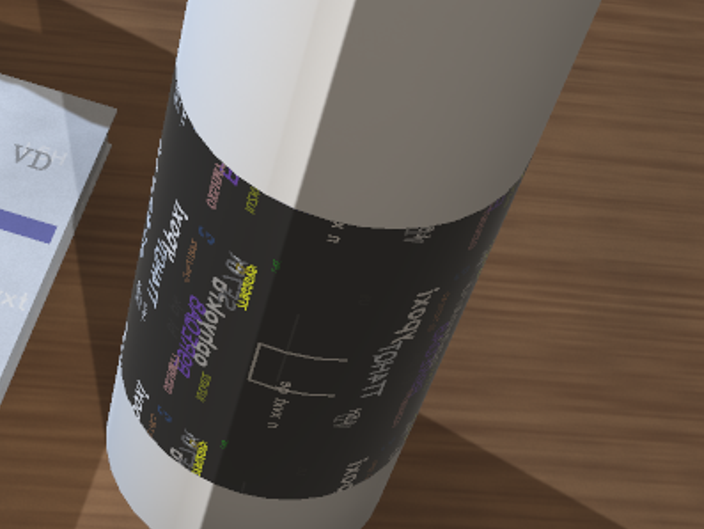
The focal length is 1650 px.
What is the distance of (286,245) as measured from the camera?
37.4 centimetres

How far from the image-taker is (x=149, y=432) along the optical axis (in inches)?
17.88

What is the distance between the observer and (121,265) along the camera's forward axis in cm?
54.3

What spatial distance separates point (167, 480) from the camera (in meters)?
0.461

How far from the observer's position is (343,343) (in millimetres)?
398

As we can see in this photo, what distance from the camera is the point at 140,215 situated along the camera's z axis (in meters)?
0.559

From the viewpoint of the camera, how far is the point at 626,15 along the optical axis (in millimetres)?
686

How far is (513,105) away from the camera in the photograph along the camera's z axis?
1.143 feet
